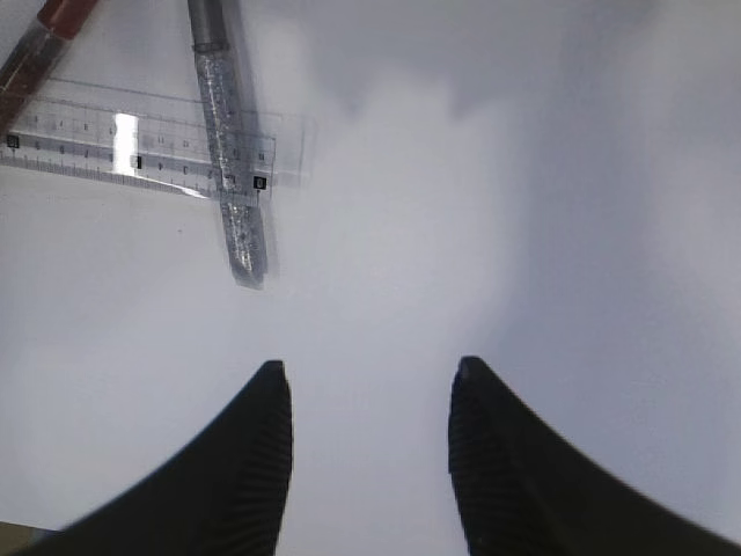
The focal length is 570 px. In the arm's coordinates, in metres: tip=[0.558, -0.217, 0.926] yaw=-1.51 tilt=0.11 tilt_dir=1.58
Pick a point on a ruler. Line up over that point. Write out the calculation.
Ruler: at (65, 136)
Spot straight below the gripper: (395, 191)
Gap right in the picture ≈ -0.135 m
Gap up in the picture ≈ 0.021 m
Picture right, in the arm's axes = (cos(yaw), sin(yaw)) = (cos(-1.51), sin(-1.51)) = (0.061, -0.998)
Picture up, in the arm's axes = (-sin(yaw), cos(yaw)) = (0.998, 0.061)
Move = gap right * picture right + gap up * picture up = -0.135 * (0.061, -0.998) + 0.021 * (0.998, 0.061) = (0.013, 0.136) m
Target = tip + move = (0.558, -0.217) + (0.013, 0.136) = (0.571, -0.081) m
Length of the move = sqrt(0.013^2 + 0.136^2) = 0.137 m
Lined up already (within 0.02 m)? 0.137 >= 0.02, so no
